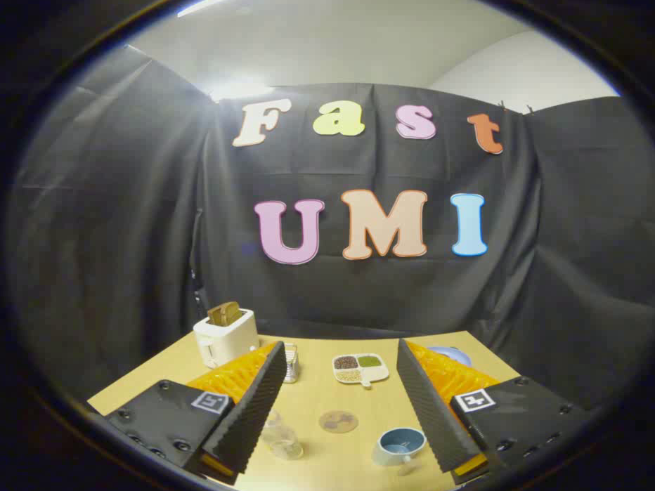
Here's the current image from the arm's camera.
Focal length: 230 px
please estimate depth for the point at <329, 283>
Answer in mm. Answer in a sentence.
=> The depth of the point at <329, 283> is 944 millimeters.
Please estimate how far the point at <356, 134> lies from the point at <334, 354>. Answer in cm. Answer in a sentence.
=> The vector from the point at <356, 134> to the point at <334, 354> has a length of 100.9 centimeters.
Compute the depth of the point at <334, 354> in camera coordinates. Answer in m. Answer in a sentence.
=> The camera is separated from the point at <334, 354> by 0.675 meters.
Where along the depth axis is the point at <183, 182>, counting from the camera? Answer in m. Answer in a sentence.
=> The point at <183, 182> sits 0.917 meters from the camera.
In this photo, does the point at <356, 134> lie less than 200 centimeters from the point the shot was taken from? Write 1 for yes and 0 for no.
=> 1
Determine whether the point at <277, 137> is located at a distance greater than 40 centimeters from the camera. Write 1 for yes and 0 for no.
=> 1
